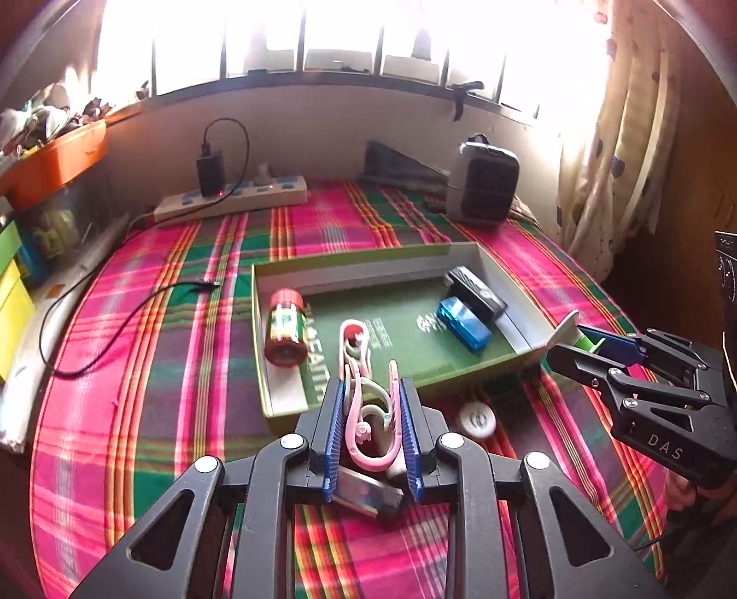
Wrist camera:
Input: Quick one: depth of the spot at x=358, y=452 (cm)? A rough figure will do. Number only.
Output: 10
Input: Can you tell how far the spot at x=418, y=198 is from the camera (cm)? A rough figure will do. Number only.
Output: 48
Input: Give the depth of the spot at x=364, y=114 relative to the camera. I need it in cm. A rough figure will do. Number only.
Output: 43
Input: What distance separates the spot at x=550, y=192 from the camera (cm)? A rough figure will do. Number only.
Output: 62
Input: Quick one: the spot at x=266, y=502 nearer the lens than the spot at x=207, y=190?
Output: Yes
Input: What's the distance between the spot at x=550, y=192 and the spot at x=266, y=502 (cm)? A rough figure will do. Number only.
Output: 86
